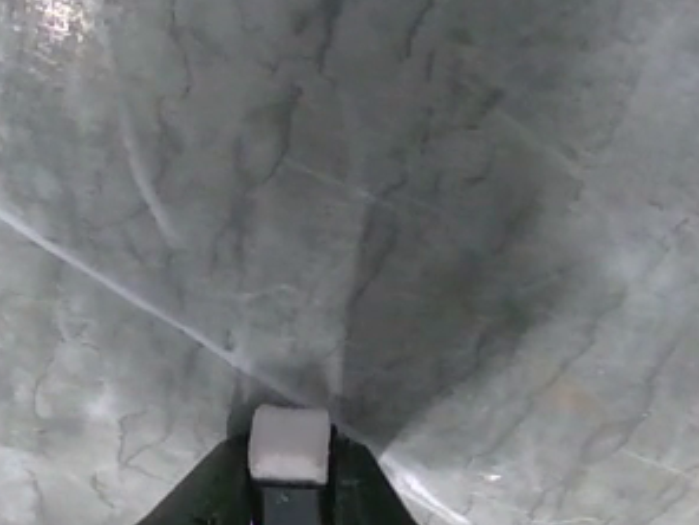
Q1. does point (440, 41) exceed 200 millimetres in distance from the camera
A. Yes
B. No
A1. B

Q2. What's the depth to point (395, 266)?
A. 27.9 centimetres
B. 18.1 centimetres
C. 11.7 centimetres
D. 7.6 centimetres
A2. C

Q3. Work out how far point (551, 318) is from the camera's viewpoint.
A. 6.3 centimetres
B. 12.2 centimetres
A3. B

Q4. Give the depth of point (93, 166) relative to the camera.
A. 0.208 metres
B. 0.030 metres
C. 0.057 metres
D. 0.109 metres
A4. D

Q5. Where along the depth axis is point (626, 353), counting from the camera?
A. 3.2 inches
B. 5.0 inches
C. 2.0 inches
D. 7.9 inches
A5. B

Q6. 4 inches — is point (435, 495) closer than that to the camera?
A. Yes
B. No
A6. B

